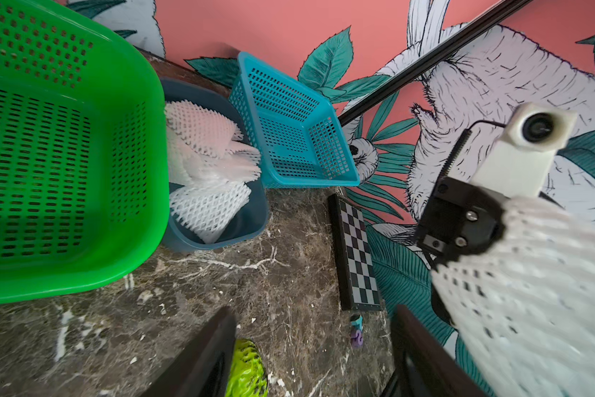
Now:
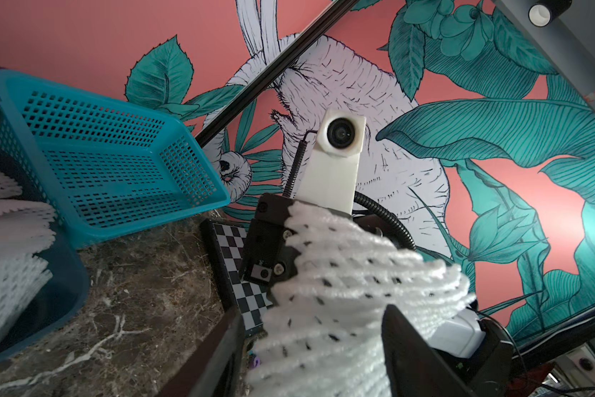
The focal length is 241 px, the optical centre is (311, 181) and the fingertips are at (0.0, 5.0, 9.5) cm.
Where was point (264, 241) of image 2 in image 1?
[442, 217]
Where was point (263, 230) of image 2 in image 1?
[442, 207]
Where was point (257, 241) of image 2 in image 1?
[435, 215]
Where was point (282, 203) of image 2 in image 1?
[463, 187]
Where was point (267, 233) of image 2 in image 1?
[445, 211]
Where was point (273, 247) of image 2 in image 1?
[451, 224]
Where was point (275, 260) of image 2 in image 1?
[455, 234]
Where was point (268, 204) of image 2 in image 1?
[448, 186]
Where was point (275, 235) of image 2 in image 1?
[453, 214]
